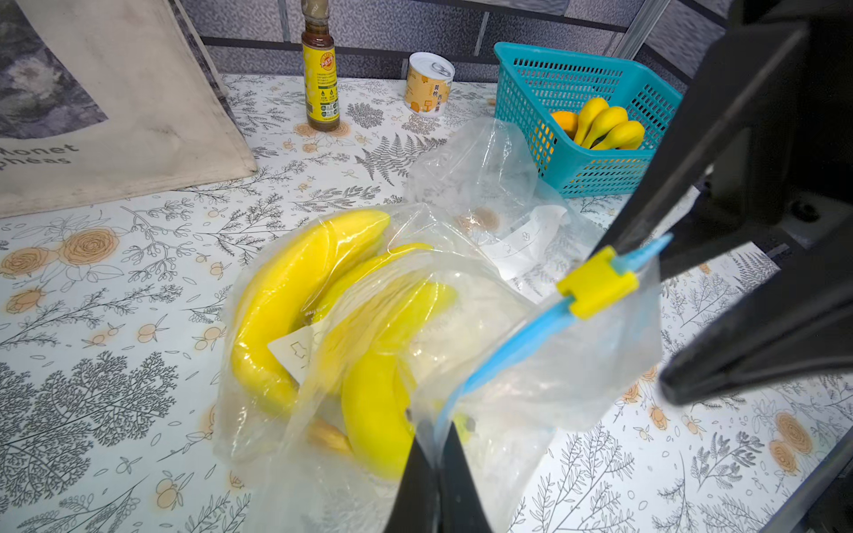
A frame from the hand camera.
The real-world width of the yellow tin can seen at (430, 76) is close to 7.0 cm.
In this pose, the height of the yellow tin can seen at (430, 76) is 6.3 cm.
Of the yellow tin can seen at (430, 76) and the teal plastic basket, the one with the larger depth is the teal plastic basket.
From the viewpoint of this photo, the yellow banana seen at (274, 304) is 18.8 cm away.
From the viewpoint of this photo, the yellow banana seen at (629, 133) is 45.0 cm away.
